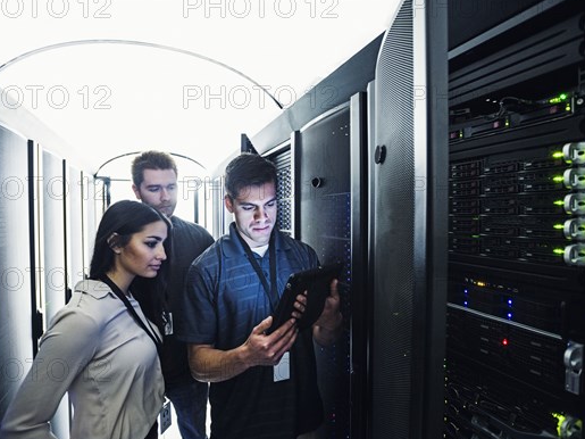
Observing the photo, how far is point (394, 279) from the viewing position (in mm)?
616

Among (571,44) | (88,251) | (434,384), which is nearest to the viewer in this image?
(434,384)

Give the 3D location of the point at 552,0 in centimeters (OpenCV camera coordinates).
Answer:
(40, -34, 53)

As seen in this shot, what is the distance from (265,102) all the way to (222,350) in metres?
1.02

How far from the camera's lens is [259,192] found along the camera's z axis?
1.09 meters

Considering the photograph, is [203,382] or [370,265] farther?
[203,382]

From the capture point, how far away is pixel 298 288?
0.93 meters

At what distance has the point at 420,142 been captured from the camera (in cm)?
42

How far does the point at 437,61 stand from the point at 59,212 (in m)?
1.85

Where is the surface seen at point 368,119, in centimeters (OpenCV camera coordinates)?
(19, -25, 86)

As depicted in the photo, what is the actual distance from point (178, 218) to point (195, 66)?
0.65m

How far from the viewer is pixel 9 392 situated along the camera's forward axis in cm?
124

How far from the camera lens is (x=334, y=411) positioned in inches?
43.6

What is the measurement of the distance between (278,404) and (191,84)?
3.91 feet

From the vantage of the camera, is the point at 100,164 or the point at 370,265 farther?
the point at 100,164

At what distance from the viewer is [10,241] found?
1.22 metres

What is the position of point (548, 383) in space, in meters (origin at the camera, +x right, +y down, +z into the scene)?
(0.45, 0.29, 0.62)

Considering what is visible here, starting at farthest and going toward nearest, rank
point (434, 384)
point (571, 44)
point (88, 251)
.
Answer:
point (88, 251)
point (571, 44)
point (434, 384)

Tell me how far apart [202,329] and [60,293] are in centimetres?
115

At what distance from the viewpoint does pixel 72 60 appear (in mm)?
1246

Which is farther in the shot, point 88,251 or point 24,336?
point 24,336

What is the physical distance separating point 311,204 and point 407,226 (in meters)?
0.66

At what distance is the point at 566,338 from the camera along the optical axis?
22.2 inches
